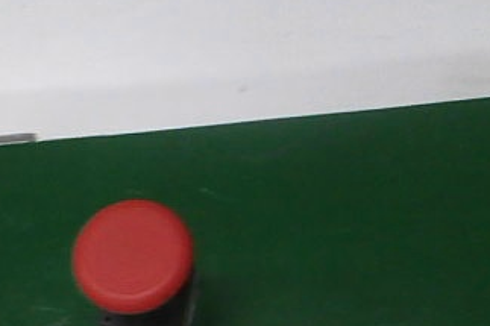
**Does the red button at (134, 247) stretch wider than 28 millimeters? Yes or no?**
yes

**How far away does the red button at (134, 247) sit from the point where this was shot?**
Approximately 24.1 centimeters.

